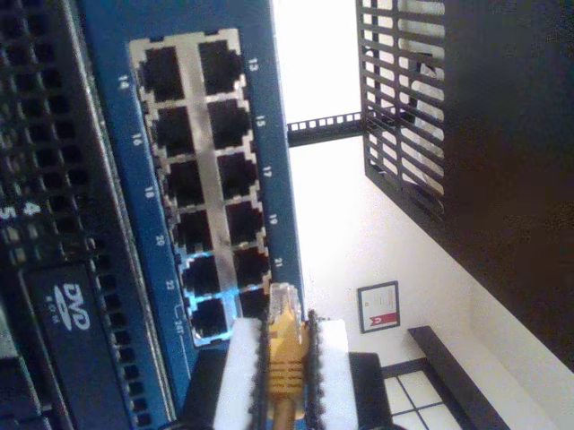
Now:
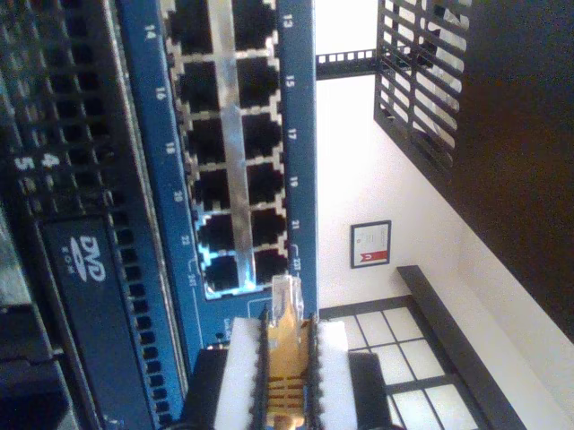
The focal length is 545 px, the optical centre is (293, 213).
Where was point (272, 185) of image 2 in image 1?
[252, 226]
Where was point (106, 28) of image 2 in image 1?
[79, 78]
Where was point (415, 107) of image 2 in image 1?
[403, 159]
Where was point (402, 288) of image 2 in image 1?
[415, 350]
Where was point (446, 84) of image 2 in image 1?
[429, 134]
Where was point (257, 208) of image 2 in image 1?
[240, 247]
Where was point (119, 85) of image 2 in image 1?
[95, 132]
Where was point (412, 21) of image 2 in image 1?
[391, 78]
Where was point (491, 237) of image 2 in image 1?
[490, 279]
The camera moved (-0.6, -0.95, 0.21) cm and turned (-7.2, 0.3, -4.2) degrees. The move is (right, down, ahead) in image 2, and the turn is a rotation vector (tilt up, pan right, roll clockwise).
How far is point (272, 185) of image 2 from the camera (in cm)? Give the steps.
Same point in image 1: (252, 226)
Lens distortion: small
Without the rotation = (252, 226) rotated by (7.2, -0.3, 4.2) degrees = (251, 154)
Shift in y = 154 - 185 = -31 px
Pixels from centre = 154 - 213 = -59 px
Depth = (focal length * move down - pixels from centre * move ahead) / shift = (545 * (-0.95) - (-59) * 0.21) / (-31) = (-517.75 - (-12.39)) / (-31) = -505.36 / (-31) = 16.3 cm
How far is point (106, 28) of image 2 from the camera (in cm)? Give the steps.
Same point in image 1: (79, 78)
Lens distortion: small
Without the rotation = (79, 78) rotated by (7.2, -0.3, 4.2) degrees = (80, -14)
Shift in y = -14 - 28 = -42 px
Pixels from centre = -14 - 213 = -227 px
Depth = (focal length * move down - pixels from centre * move ahead) / shift = (545 * (-0.95) - (-227) * 0.21) / (-42) = (-517.75 - (-47.67)) / (-42) = -470.08 / (-42) = 11.2 cm
